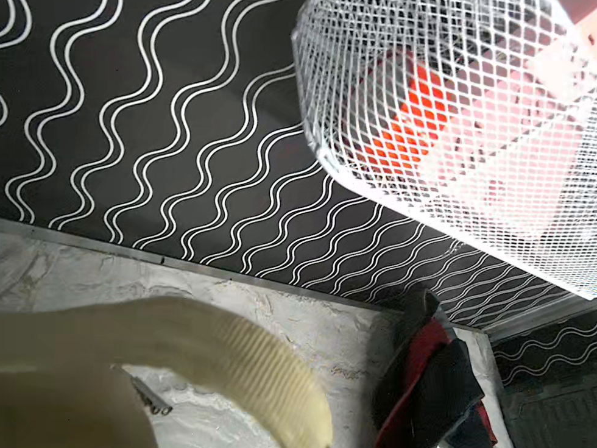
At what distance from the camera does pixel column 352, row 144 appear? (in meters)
approx. 0.183 meters

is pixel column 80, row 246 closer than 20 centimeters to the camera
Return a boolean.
false

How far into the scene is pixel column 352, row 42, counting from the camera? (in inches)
approx. 7.9 inches

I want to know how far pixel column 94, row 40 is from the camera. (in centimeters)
approx. 28.8 centimeters

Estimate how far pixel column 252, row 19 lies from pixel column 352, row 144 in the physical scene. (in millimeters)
approx. 150 millimeters

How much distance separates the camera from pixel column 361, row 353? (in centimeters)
approx. 59.4 centimeters

